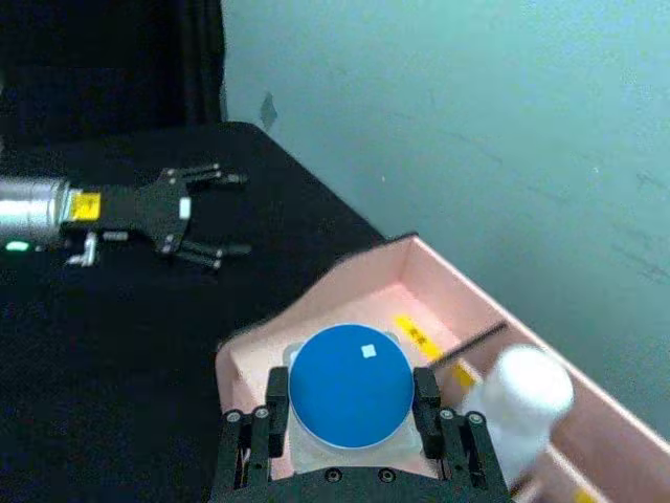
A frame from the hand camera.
Depth check: which is nearer the camera, the spot at (x=319, y=18) or the spot at (x=249, y=355)?
A: the spot at (x=319, y=18)
B: the spot at (x=249, y=355)
B
What is the Euclidean distance between the spot at (x=635, y=17) and the spot at (x=373, y=144)?
A: 0.574 m
B: 0.317 m
B
What's the distance from my viewpoint to the spot at (x=635, y=17)?
A: 0.981 m
B: 0.285 m
C: 0.529 m
B
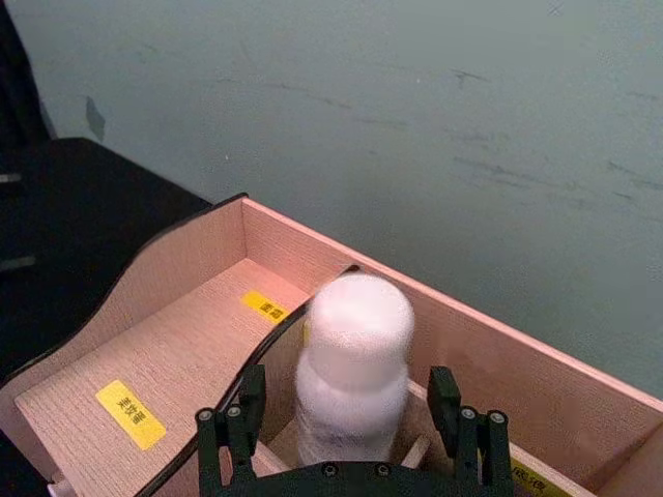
Depth check: which is nearer the camera, the spot at (x=315, y=129) or the spot at (x=485, y=439)?
A: the spot at (x=315, y=129)
B: the spot at (x=485, y=439)
B
What is the Euclidean distance between the spot at (x=463, y=463) and the spot at (x=485, y=439)?
0.017 m
What's the distance from my viewpoint to the spot at (x=574, y=249)?
A: 0.475 m
B: 0.288 m
B
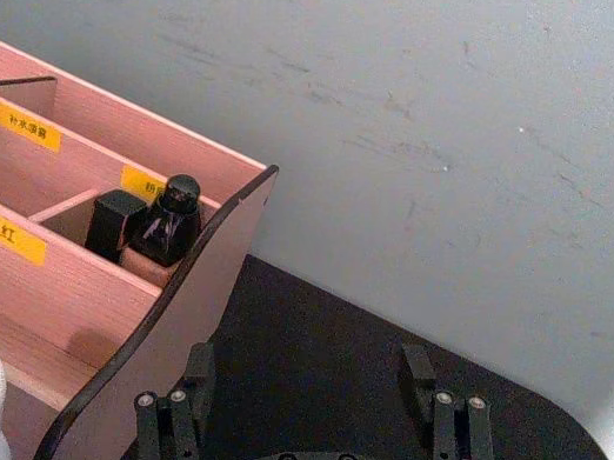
Depth check: which is nearer the camera, the spot at (x=298, y=11) or the spot at (x=393, y=281)?
A: the spot at (x=393, y=281)
B: the spot at (x=298, y=11)
B
What is the Euclidean distance between the spot at (x=298, y=11) and the spot at (x=361, y=428)?
A: 0.320 m
B: 0.529 m
A
What's the distance from my viewpoint to the spot at (x=361, y=428)?
A: 0.167 m
B: 1.240 m
C: 0.326 m
D: 0.635 m
C
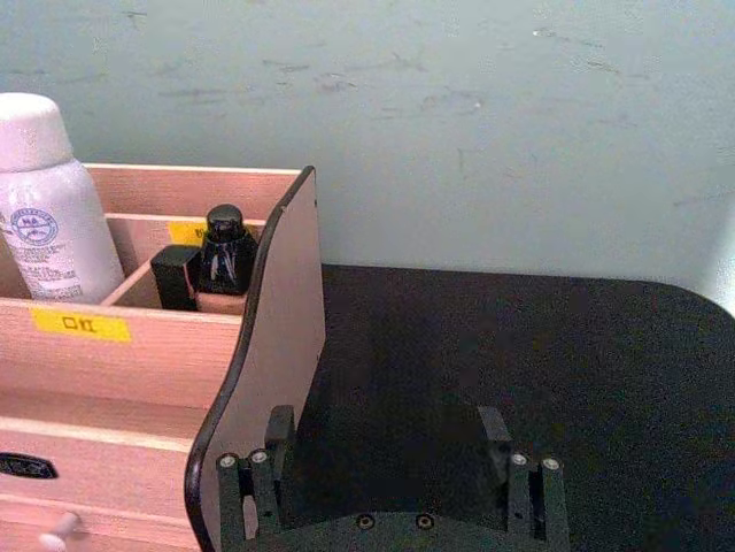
Depth check: which is nearer the camera, the spot at (x=374, y=477) or the spot at (x=383, y=526)?
A: the spot at (x=383, y=526)
B: the spot at (x=374, y=477)
A
What is the Euclidean distance between the spot at (x=396, y=91) and the spot at (x=419, y=153)?
A: 0.012 m
B: 0.026 m
C: 0.055 m
C
What's the distance from my viewpoint to the spot at (x=419, y=153)?
A: 0.204 m
B: 0.392 m
B
